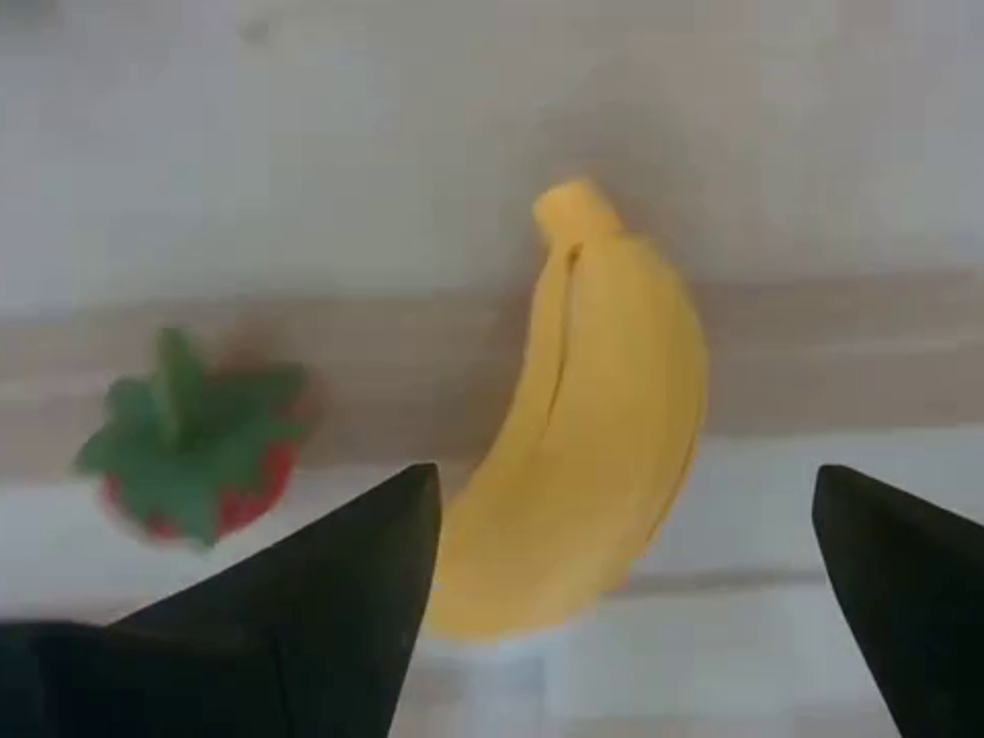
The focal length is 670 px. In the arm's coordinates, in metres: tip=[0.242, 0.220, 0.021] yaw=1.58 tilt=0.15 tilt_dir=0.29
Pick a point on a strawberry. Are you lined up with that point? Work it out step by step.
Strawberry: pixel (191, 441)
Where the gripper would land: (630, 481)
Offset right in the picture: about -0.074 m
Offset up in the picture: about 0.006 m
Picture right, in the arm's axes = (cos(yaw), sin(yaw)) = (cos(1.58), sin(1.58)) = (-0.009, 1.000)
Picture up, in the arm's axes = (-sin(yaw), cos(yaw)) = (-1.000, -0.009)
Move = offset right * picture right + offset up * picture up = -0.074 * (-0.009, 1.000) + 0.006 * (-1.000, -0.009) = (-0.005, -0.074) m
Target = tip + move = (0.242, 0.220) + (-0.005, -0.074) = (0.237, 0.146) m
Length of the move = sqrt((-0.005)^2 + (-0.074)^2) = 0.074 m
Lined up (within 0.02 m)? 0.074 >= 0.02, so no
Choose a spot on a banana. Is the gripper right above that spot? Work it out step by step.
Banana: pixel (585, 441)
Where the gripper would land: (630, 481)
Offset right in the picture: about -0.008 m
Offset up in the picture: about 0.006 m
Picture right, in the arm's axes = (cos(yaw), sin(yaw)) = (cos(1.58), sin(1.58)) = (-0.009, 1.000)
Picture up, in the arm's axes = (-sin(yaw), cos(yaw)) = (-1.000, -0.009)
Move = offset right * picture right + offset up * picture up = -0.008 * (-0.009, 1.000) + 0.006 * (-1.000, -0.009) = (-0.006, -0.008) m
Target = tip + move = (0.242, 0.220) + (-0.006, -0.008) = (0.236, 0.212) m
Length of the move = sqrt((-0.006)^2 + (-0.008)^2) = 0.010 m
Lined up (within 0.02 m)? 0.010 < 0.02, so yes
